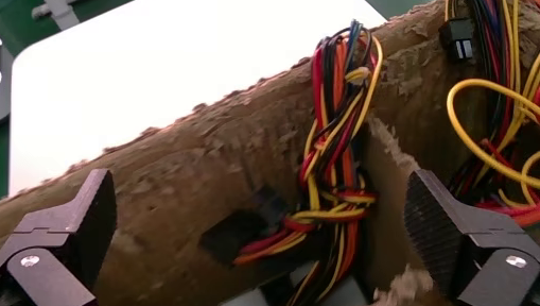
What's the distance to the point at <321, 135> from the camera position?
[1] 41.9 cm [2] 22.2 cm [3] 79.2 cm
2
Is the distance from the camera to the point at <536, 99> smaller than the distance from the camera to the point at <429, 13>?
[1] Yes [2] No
1
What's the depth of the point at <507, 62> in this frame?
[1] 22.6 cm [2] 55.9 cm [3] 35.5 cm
1
